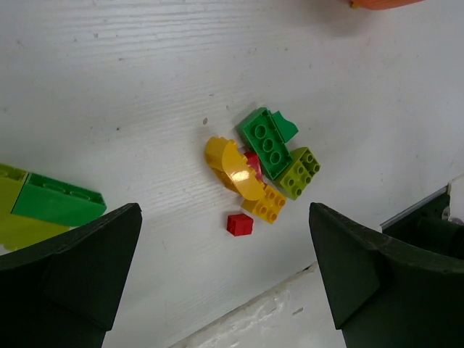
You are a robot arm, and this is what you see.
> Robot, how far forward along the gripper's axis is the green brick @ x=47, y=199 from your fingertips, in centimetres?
About 1.4 cm.
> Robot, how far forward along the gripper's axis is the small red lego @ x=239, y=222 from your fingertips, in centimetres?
About 5.4 cm.
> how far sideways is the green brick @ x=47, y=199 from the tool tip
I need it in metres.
Something like 0.105 m left.
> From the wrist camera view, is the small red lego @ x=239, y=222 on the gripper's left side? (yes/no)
no
